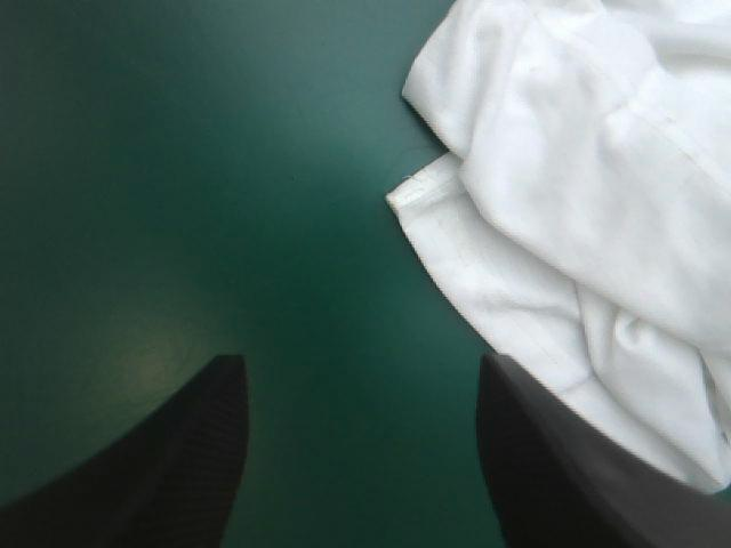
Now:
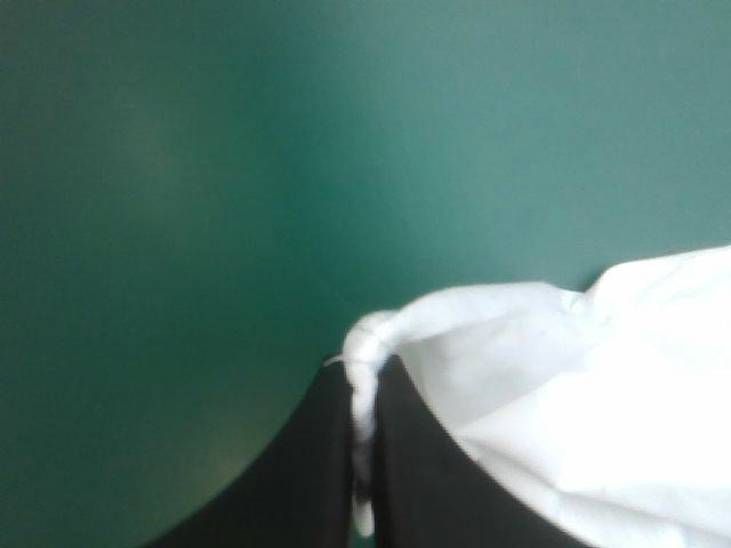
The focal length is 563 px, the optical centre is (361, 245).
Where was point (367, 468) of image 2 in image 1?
on the gripper
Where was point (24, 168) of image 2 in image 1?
out of view
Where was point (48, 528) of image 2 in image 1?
out of view
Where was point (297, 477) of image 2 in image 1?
on the gripper
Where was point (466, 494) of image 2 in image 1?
on the gripper
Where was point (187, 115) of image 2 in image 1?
out of view
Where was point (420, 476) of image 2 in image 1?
on the gripper
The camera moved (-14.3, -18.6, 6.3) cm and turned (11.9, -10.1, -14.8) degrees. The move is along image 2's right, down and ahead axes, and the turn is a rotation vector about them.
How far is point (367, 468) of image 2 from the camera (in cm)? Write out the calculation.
In image 1: it moves with the camera, so can't triangulate
Estimated depth ≈ 10.8 cm
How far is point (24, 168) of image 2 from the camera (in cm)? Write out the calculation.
In image 1: out of view, so can't triangulate
Estimated depth ≈ 28.3 cm
